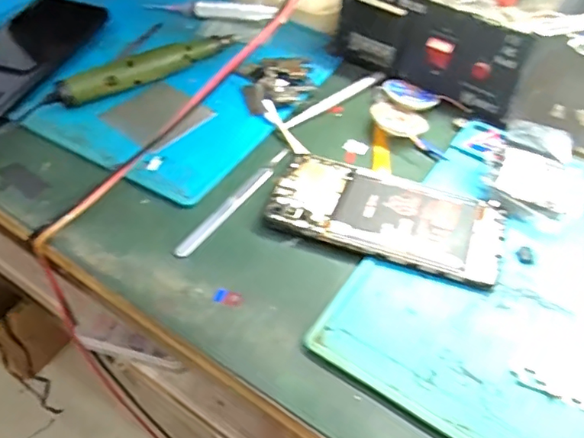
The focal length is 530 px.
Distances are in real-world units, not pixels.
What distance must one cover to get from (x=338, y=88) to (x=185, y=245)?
202 millimetres

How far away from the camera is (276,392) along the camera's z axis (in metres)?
0.289

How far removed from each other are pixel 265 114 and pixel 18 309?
77.9 centimetres

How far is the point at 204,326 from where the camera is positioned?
31.4cm

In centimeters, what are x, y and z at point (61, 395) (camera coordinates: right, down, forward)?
(-44.6, 34.3, 106.6)

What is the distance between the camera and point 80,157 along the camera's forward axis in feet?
1.346

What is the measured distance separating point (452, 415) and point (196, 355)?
14.4 centimetres

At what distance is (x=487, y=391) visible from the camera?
0.283m

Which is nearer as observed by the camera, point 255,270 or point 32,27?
point 255,270

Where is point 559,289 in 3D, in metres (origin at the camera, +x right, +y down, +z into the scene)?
(0.168, 0.044, 0.325)

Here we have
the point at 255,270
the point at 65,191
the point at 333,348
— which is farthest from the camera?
the point at 65,191

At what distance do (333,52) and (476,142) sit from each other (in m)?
0.170

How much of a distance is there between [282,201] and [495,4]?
0.221 m

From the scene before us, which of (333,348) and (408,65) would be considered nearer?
(333,348)

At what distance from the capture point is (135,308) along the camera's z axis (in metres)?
0.325

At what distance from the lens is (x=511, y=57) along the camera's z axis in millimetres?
388

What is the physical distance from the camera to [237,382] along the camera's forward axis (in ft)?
0.979

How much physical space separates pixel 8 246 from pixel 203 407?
0.254 meters

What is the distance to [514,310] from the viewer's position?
314 millimetres

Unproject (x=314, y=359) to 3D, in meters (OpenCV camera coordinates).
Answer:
(0.013, 0.079, 0.299)

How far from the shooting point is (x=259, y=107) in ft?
1.430

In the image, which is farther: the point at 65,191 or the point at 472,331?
the point at 65,191

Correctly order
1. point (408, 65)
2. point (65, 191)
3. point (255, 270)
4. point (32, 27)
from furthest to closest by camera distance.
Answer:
point (32, 27)
point (408, 65)
point (65, 191)
point (255, 270)
